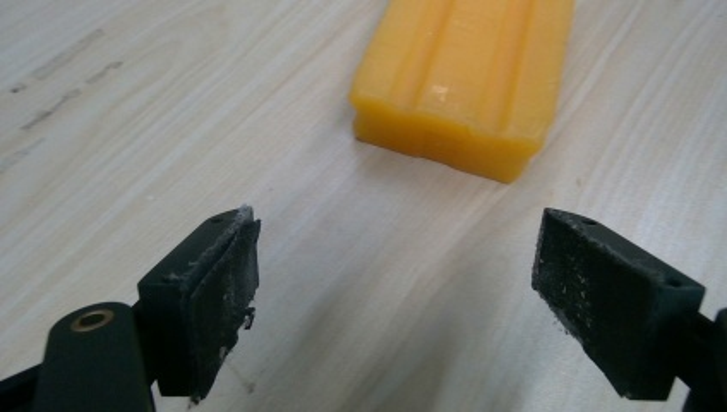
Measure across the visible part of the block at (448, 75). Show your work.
True span ~ 7.1 cm
Opposite edges: (362, 60), (557, 95)
Span in the image = sqrt((557 - 362)**2 + (95 - 60)**2) = 198 px
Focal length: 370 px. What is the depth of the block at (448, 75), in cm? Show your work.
Depth = focal length * true span / span in the image = 370 * 7.1 / 198 = 13.3 cm
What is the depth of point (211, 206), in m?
0.15
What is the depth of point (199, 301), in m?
0.07
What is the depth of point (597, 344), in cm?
7.5
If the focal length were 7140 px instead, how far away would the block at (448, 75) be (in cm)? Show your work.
Depth = focal length * true span / span in the image = 7140 * 7.1 / 198 = 256.0 cm
